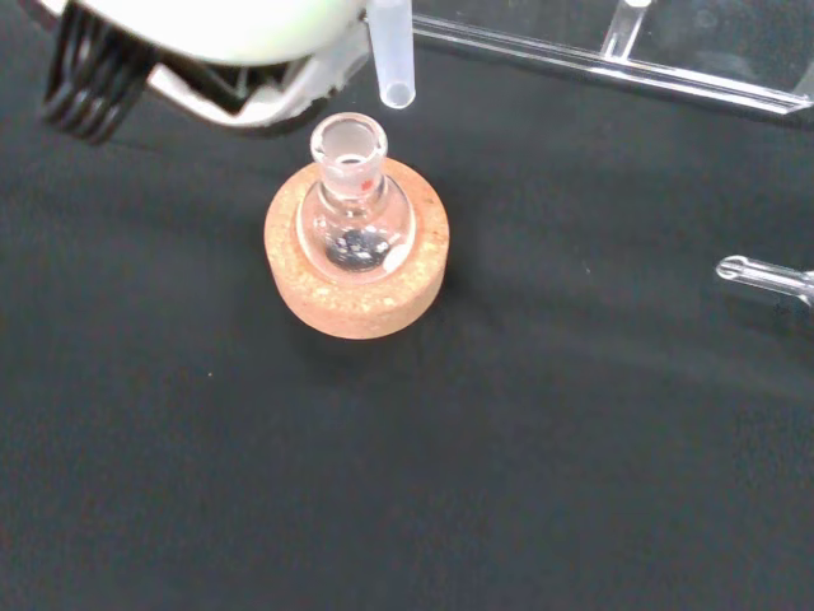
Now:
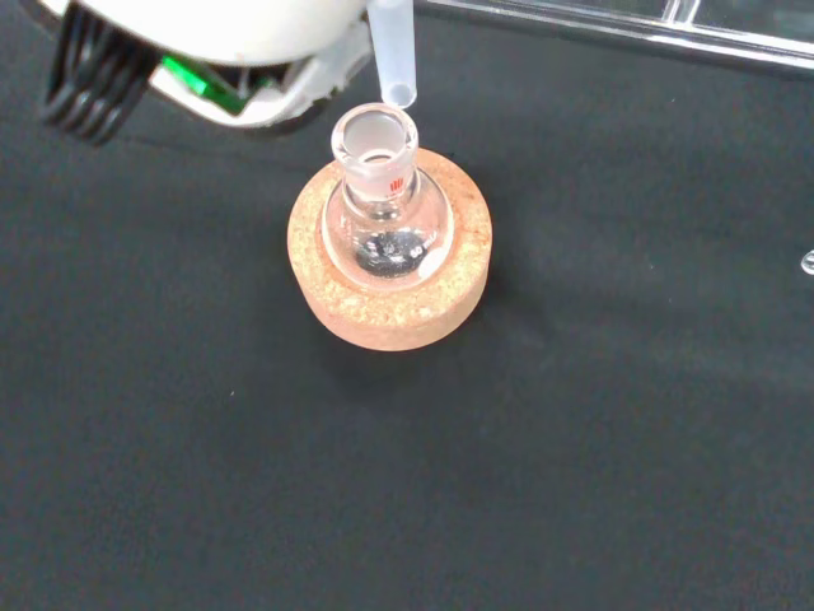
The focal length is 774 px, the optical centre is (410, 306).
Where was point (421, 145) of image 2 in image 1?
[388, 154]
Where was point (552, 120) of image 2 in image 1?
[503, 139]
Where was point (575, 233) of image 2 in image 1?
[522, 239]
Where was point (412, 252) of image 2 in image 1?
[379, 248]
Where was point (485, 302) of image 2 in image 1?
[441, 297]
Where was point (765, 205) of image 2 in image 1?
[687, 219]
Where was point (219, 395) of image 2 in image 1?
[197, 375]
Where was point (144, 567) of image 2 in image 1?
[125, 529]
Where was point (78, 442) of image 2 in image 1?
[64, 416]
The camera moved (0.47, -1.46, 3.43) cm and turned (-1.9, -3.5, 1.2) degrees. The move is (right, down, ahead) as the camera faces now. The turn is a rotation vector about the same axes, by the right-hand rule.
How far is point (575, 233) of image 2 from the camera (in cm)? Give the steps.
In image 1: (522, 239)
Lens distortion: small
Corrected for the turn = (522, 239) rotated by (1.9, 3.5, -1.2) degrees = (570, 209)
Parallax in y = 209 - 233 = -24 px
Pixels from centre = 209 - 306 = -97 px
Depth = (focal length · move down - pixels from centre · move ahead) / parallax = (774 · (-1.46) - (-97) · 3.43) / (-24) = (-1130.04 - (-332.71)) / (-24) = -797.33 / (-24) = 33.2 cm
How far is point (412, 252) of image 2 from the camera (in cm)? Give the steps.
In image 1: (379, 248)
Lens distortion: small
Corrected for the turn = (379, 248) rotated by (1.9, 3.5, -1.2) degrees = (425, 222)
Parallax in y = 222 - 252 = -30 px
Pixels from centre = 222 - 306 = -84 px
Depth = (focal length · move down - pixels from centre · move ahead) / parallax = (774 · (-1.46) - (-84) · 3.43) / (-30) = (-1130.04 - (-288.12)) / (-30) = -841.92 / (-30) = 28.1 cm
